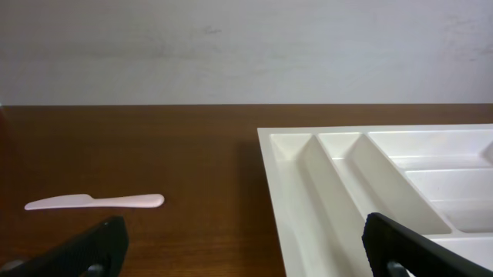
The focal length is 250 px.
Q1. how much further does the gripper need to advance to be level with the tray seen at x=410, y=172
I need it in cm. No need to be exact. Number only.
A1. 21

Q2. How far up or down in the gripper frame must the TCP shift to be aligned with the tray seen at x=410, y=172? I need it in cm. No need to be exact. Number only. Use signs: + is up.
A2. -11

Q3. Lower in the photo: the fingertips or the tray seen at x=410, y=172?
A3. the fingertips

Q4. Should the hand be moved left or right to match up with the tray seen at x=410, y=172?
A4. right

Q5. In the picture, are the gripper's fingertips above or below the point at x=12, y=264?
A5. above

